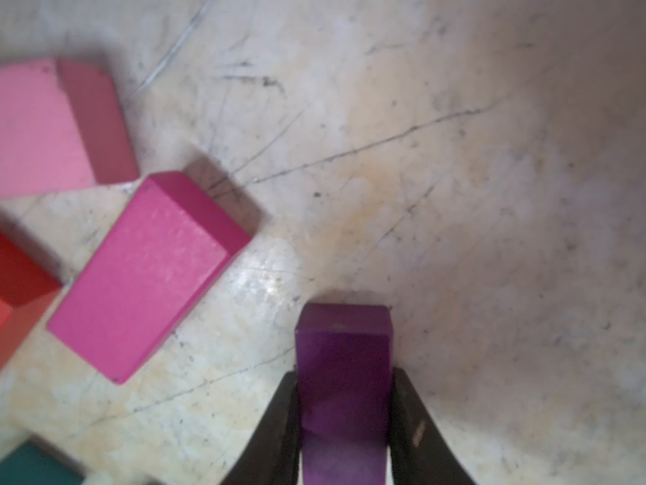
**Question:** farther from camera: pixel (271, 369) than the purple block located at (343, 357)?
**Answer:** Yes

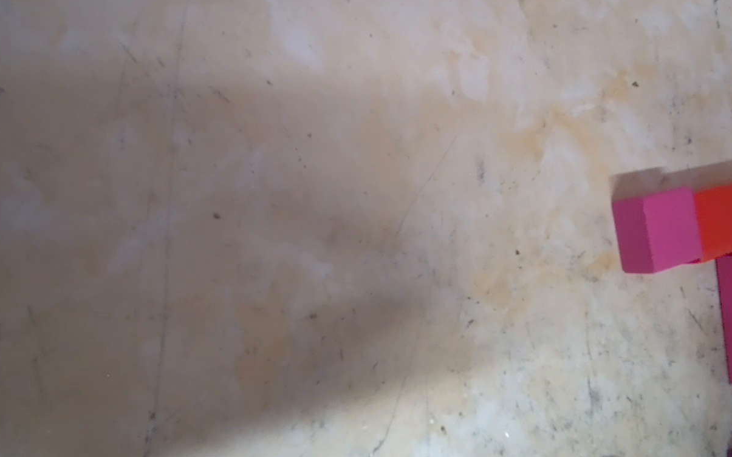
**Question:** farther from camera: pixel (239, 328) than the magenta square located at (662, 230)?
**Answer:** No

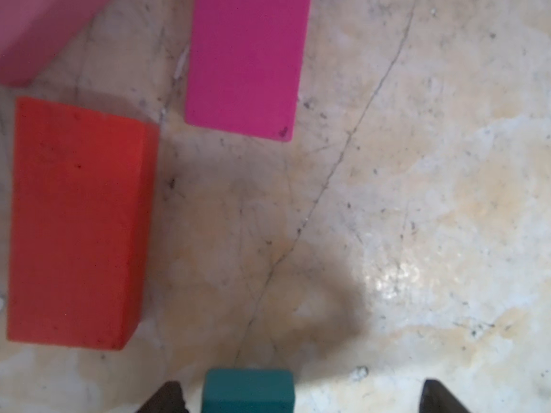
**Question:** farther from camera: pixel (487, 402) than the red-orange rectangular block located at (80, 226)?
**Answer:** Yes

